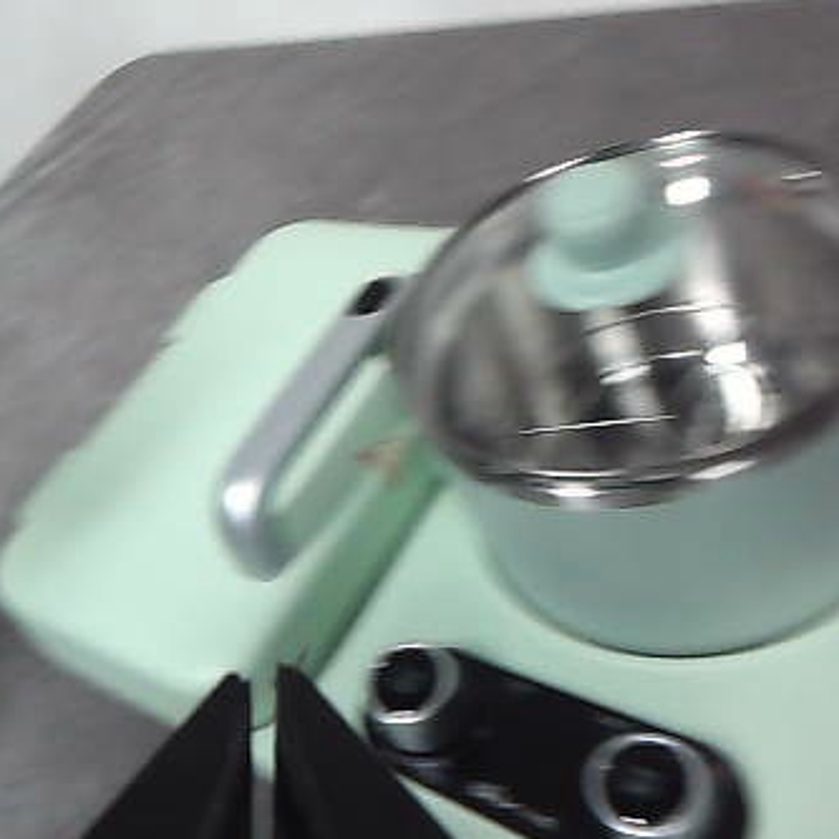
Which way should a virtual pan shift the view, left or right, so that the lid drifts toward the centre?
right
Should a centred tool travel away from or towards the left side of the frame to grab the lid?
away from
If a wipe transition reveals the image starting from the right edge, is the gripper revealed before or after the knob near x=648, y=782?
after
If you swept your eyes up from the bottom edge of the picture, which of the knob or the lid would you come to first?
the knob
